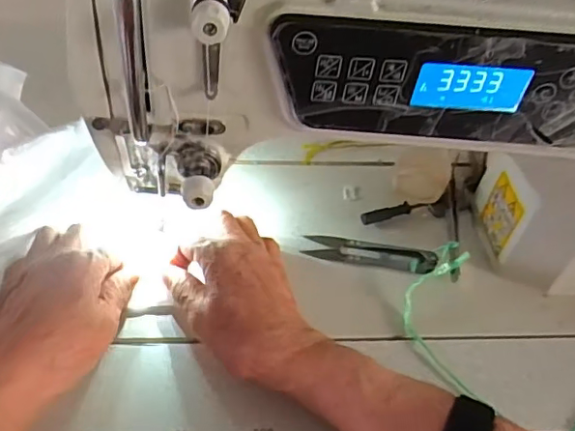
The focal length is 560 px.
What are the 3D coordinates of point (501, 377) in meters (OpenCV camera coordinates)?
(0.138, 0.105, 0.372)

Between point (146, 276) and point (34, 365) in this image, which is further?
point (146, 276)

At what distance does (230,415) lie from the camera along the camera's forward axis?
1.105 ft

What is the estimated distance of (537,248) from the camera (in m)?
0.394

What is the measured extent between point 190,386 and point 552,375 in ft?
0.762

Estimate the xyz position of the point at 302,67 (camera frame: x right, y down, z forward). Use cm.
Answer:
(0.7, -7.1, 27.1)

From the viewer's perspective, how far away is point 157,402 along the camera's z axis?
33.8 cm

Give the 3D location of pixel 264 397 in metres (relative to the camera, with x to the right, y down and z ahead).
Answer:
(-0.014, 0.112, 0.346)

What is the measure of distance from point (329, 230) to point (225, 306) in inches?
5.58

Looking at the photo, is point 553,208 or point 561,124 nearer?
point 561,124

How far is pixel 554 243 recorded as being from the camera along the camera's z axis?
0.385m

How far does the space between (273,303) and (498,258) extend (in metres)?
0.188

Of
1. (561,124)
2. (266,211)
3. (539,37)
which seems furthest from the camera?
(266,211)

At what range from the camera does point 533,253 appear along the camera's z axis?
0.397 meters

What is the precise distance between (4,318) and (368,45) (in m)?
0.239

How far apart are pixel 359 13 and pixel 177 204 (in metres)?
0.231

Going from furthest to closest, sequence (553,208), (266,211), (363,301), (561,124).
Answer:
(266,211) > (363,301) > (553,208) > (561,124)

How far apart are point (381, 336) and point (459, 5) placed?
0.718 ft

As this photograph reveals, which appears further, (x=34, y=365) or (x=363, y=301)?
(x=363, y=301)

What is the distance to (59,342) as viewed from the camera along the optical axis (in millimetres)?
294

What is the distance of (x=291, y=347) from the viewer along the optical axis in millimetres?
316

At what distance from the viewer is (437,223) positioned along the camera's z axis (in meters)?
0.450

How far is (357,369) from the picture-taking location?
31.1 centimetres
